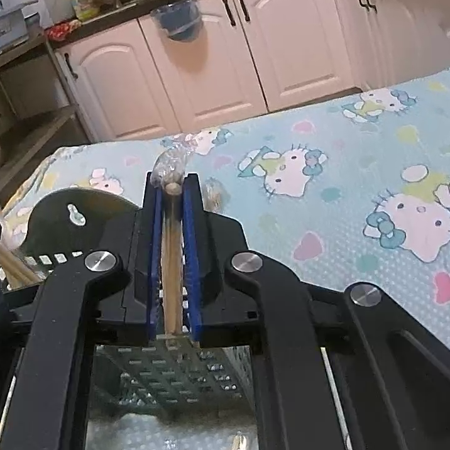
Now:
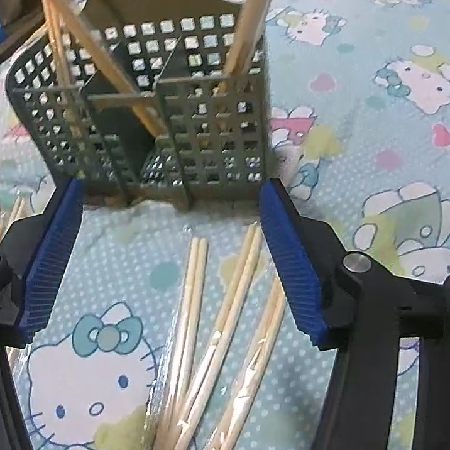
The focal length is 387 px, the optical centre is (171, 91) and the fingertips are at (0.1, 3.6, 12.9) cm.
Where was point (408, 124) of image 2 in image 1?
[406, 282]
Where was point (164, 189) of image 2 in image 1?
[144, 406]
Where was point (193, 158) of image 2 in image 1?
[164, 387]
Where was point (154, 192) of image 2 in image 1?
[135, 407]
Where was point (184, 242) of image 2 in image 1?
out of view
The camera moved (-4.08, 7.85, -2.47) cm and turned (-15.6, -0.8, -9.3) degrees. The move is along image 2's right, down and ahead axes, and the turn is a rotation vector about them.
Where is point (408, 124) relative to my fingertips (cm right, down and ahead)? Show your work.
Same point in image 1: (406, 282)
Lens distortion: too large to triangulate
Depth ≈ 28.5 cm
Right of the camera ≈ 20.2 cm
Down from the camera ≈ 2.8 cm
From the fingertips = (right, down, depth) − fingertips = (20.2, 2.8, 28.5) − (0.1, 3.6, 12.9) = (20.1, -0.8, 15.6) cm
Between the fingers? no
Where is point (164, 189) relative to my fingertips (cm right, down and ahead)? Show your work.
Same point in image 1: (144, 406)
Lens distortion: too large to triangulate
Depth ≈ 27.6 cm
Right of the camera = (x − centre x) × depth ÷ focal length = (164 − 171) × 27.6 ÷ 387 = -0.5 cm
Down from the camera = (y − centre y) × depth ÷ focal length = (189 − 91) × 27.6 ÷ 387 = 7.0 cm
From the fingertips = (right, down, depth) − fingertips = (-0.5, 7.0, 27.6) − (0.1, 3.6, 12.9) = (-0.6, 3.4, 14.7) cm
Between the fingers? no
